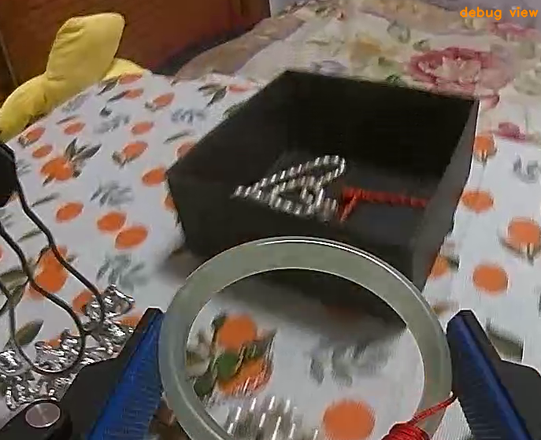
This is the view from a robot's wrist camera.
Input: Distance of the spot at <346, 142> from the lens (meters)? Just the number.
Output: 0.311
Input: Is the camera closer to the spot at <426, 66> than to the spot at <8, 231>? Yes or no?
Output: No.
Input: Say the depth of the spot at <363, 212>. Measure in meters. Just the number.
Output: 0.276
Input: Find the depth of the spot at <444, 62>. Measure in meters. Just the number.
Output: 1.052
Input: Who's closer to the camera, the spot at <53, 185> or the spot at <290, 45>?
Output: spot at <53, 185>
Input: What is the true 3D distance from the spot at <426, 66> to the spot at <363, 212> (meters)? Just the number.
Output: 0.903
